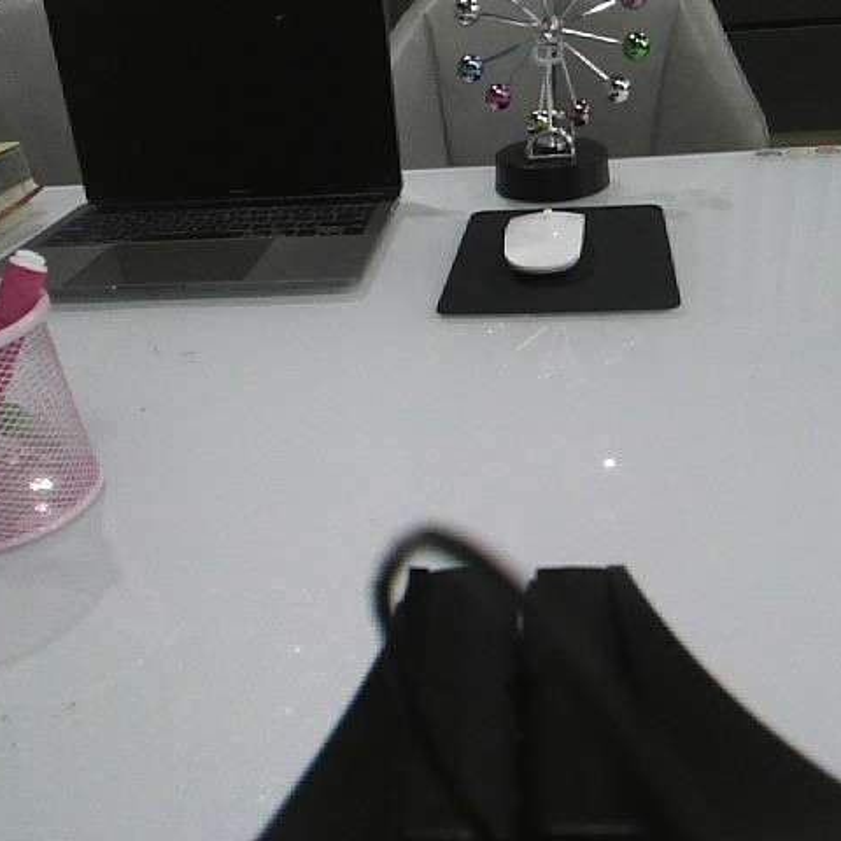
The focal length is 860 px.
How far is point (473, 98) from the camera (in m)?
1.016
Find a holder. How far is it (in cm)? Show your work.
Pixel: (25, 472)
Endpoints: (26, 316), (26, 542)
Span in pixels = 542 - 316 = 226 px
Actual span: about 10.5 cm
Depth = focal length * actual span / span in pixels = 860 * 10.5 / 226 = 40.0 cm
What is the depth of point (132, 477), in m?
0.441
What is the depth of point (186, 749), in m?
0.299
